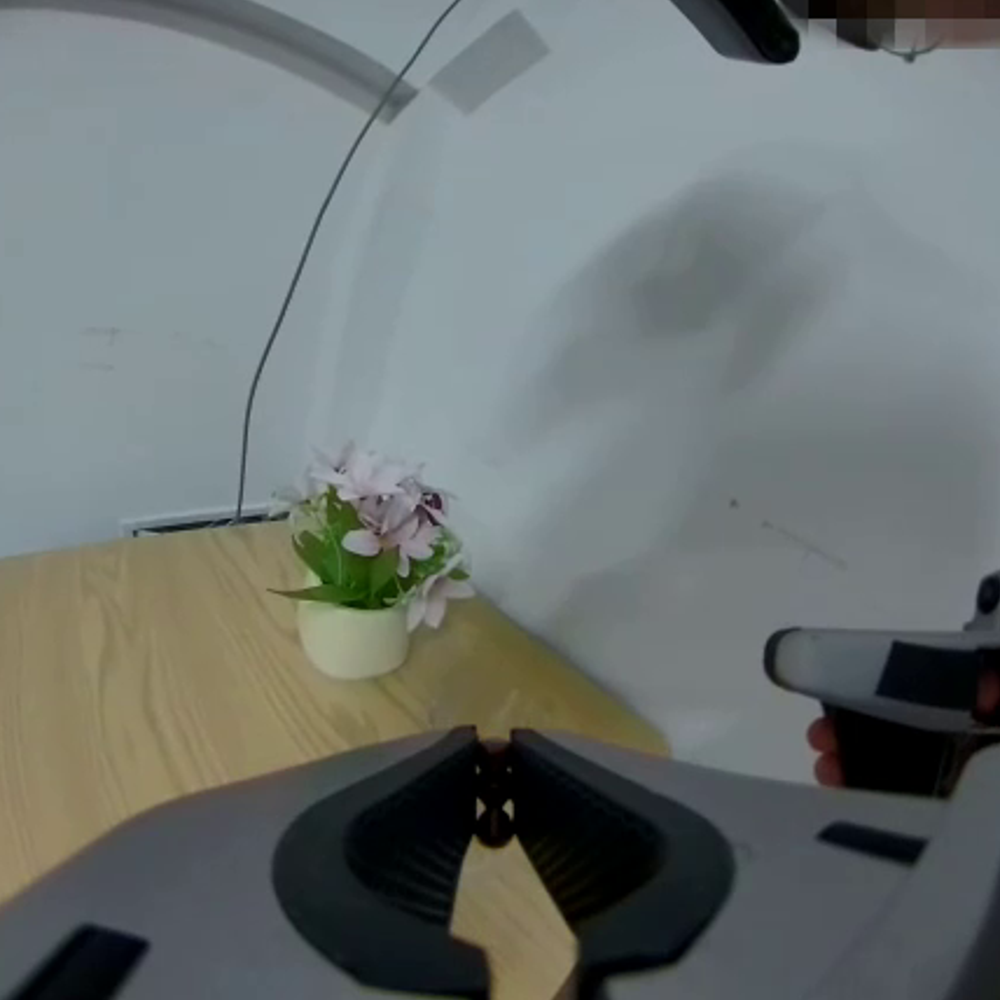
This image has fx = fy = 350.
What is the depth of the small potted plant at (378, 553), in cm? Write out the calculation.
Actual size ≈ 15.0 cm
Opposite edges: (287, 597), (445, 522)
Size in pixels = √((445 - 287)² + (597 - 522)²) = 175 px
Depth = focal length × actual size / size in pixels = 350 × 15.0 / 175 = 30.0 cm
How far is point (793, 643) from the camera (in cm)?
11.5
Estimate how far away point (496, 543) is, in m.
0.525
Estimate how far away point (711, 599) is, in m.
0.350
